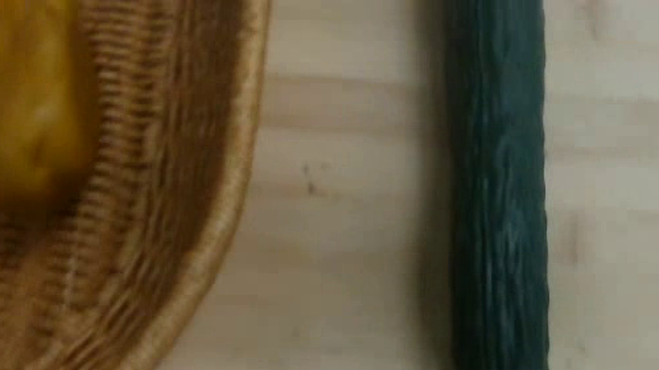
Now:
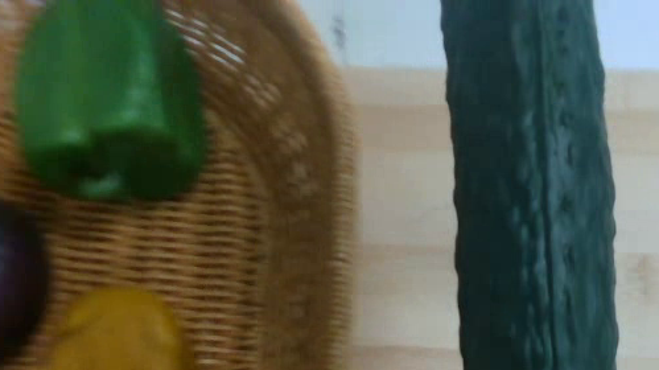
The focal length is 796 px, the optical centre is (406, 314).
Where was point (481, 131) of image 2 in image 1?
out of view
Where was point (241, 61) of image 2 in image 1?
out of view
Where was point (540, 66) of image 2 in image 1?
out of view
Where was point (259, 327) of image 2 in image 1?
[164, 39]
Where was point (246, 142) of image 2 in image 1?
out of view
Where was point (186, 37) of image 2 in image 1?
out of view
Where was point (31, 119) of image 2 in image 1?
out of view
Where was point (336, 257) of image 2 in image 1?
out of view
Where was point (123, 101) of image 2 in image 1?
out of view
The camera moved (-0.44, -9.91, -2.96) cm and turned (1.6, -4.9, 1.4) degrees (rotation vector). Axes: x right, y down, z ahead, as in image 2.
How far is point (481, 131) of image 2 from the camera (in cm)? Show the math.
In image 1: out of view, so can't triangulate
Depth ~ 14.2 cm
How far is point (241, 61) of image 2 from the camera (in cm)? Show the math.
In image 1: out of view, so can't triangulate
Depth ~ 35.2 cm
